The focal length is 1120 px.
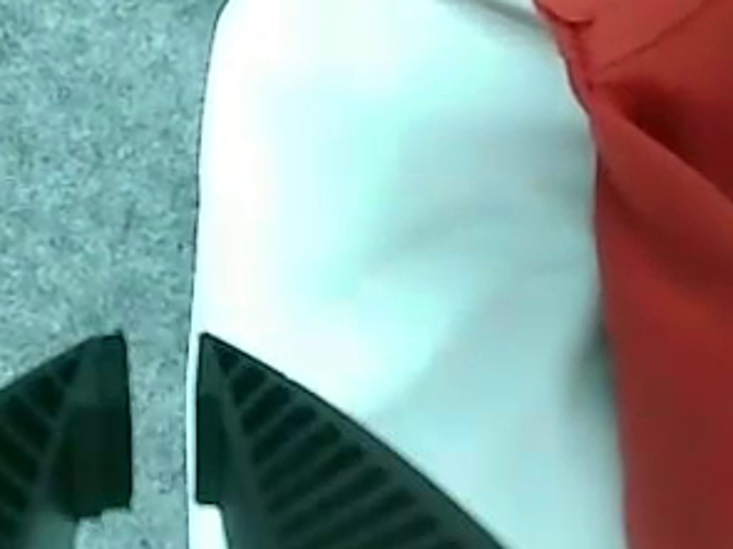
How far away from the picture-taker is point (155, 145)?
218mm

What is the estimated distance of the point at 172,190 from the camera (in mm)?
219

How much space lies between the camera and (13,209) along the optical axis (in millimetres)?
221

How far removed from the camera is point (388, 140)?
172 mm

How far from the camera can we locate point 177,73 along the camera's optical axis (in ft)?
0.709

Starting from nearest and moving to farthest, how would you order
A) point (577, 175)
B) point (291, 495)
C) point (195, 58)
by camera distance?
point (291, 495), point (577, 175), point (195, 58)

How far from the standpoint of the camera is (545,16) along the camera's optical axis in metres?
0.157

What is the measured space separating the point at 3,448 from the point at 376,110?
0.278 feet

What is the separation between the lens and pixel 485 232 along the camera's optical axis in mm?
167

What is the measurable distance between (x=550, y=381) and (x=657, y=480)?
0.071ft

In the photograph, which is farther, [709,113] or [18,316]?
[18,316]

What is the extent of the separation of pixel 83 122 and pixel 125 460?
111mm

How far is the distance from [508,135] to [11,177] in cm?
10.6

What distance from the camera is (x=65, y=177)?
0.219m

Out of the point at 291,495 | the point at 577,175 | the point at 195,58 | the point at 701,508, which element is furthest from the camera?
the point at 195,58

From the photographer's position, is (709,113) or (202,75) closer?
(709,113)

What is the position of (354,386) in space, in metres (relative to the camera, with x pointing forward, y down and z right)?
(0.169, 0.016, -0.002)

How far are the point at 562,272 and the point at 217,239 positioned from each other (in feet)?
0.182

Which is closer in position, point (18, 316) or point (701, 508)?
point (701, 508)

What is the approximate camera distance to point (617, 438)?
15.8cm

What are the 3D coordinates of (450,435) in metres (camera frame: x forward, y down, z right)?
(0.163, 0.022, 0.011)

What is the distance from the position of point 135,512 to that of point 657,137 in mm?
129

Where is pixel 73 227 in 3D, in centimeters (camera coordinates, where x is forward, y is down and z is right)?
(22.1, -0.9, -5.9)
